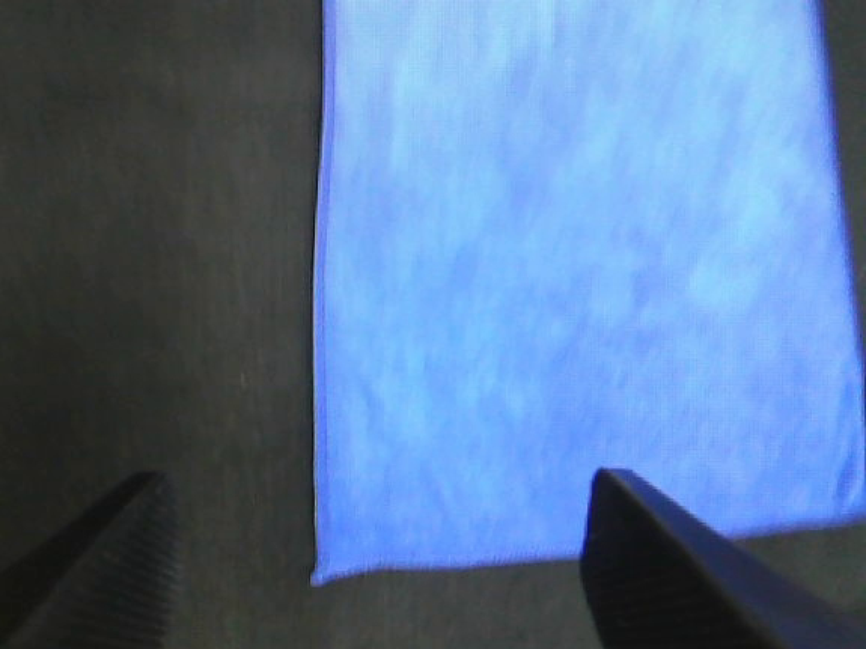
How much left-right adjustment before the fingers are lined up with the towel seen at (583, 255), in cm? 10.1 centimeters to the right
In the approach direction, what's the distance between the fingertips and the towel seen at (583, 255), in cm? around 24.4 centimeters
